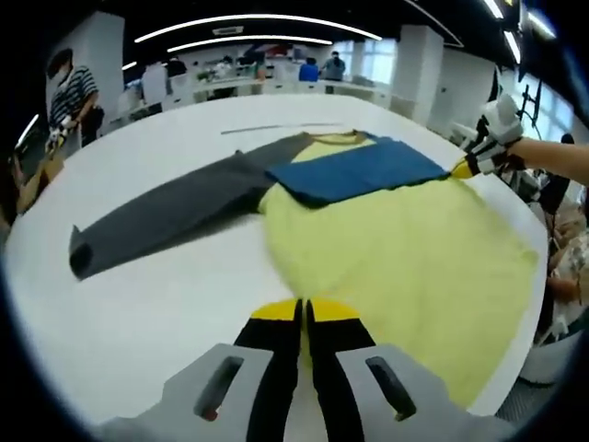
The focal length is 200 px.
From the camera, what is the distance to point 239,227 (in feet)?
0.565

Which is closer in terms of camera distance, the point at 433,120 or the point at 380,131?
the point at 380,131

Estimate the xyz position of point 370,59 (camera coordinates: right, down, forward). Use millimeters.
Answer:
(1781, -4166, 3653)

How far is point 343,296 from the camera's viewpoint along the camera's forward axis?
0.123 m

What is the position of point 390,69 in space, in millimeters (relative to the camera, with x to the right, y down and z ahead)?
(2086, -3516, 3291)

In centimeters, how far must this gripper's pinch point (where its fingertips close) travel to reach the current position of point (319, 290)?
1.4

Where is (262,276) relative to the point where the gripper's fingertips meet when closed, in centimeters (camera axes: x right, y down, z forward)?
(-2.7, -0.7, 1.3)

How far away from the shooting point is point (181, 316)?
0.104m

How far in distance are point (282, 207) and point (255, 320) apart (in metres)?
0.117

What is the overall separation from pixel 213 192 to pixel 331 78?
4.345 meters

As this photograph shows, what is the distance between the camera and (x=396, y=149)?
0.310 metres

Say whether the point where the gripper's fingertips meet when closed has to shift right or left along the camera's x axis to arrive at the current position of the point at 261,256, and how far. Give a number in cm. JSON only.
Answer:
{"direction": "left", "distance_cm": 3.0}

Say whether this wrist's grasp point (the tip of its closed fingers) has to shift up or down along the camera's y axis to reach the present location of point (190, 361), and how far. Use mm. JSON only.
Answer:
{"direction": "down", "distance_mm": 39}

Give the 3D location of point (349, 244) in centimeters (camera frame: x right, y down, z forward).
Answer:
(3.8, 2.2, 15.6)

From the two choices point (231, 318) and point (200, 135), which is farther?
point (200, 135)

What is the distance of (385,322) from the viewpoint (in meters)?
0.108

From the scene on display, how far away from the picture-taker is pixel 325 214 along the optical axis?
18.1 cm

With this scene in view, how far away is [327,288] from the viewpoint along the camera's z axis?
0.127m

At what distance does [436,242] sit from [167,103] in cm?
241.7

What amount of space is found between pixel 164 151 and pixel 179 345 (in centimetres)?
37.7

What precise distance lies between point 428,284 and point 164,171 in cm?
37.1

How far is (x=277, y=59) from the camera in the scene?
13.141 ft

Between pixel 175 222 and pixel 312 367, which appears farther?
pixel 175 222

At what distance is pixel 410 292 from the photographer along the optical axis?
0.406 feet

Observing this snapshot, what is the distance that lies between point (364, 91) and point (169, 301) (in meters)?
3.231

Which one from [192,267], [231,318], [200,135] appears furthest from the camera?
[200,135]

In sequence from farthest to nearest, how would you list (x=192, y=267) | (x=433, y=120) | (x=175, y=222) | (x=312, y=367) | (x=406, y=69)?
1. (x=433, y=120)
2. (x=406, y=69)
3. (x=175, y=222)
4. (x=192, y=267)
5. (x=312, y=367)
